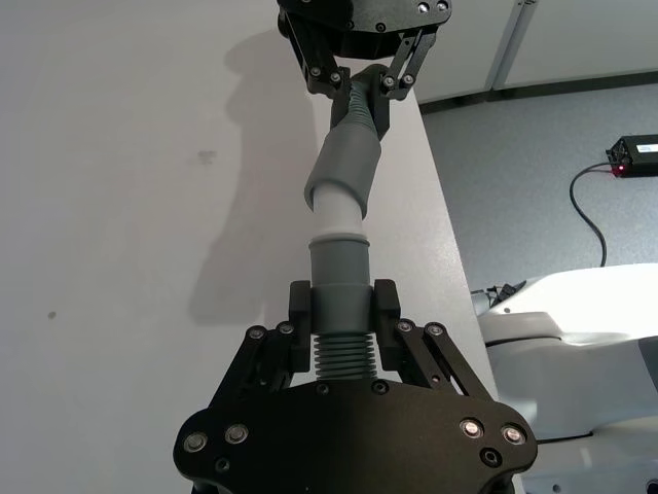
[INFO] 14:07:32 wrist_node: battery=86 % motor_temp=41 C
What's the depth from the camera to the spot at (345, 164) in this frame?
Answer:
18.4cm
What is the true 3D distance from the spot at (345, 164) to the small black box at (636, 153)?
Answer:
117.0cm
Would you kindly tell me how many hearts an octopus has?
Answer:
An octopus has three hearts.
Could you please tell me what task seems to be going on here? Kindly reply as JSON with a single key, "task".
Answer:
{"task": "Two grippers are holding opposite ends of a jointed tubular object, possibly to pull it apart or fit it together"}
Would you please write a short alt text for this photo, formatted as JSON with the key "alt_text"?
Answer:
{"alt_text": "Two black mechanical grippers and a grey and white tubular object above a pale tabletop"}
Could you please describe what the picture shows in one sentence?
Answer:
A view from above shows two black grippers gripping a grey tubular object with a white middle section over a pale table, with a grey floor, a black box with a cable and part of a white machine to the right.
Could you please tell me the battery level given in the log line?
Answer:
The battery level in the log line is 86 %.
